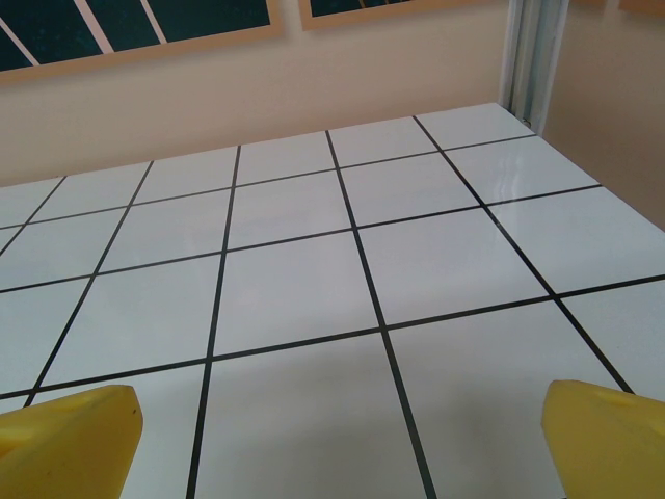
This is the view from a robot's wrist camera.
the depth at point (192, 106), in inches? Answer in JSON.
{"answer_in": 17.6}

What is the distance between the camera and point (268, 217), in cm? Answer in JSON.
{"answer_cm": 33.9}

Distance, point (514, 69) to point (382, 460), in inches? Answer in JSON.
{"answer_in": 17.8}

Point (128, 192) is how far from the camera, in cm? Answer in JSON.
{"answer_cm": 40.8}

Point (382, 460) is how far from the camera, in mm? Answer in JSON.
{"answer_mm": 176}

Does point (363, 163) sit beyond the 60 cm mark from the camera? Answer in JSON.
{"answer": false}

